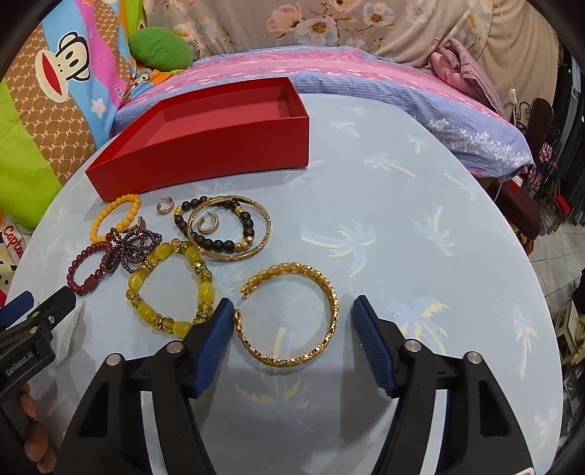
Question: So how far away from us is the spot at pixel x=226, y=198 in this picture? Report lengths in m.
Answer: approx. 0.167 m

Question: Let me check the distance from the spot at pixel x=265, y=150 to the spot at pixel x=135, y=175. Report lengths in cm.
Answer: approx. 13.2 cm

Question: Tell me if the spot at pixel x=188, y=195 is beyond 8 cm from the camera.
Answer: yes

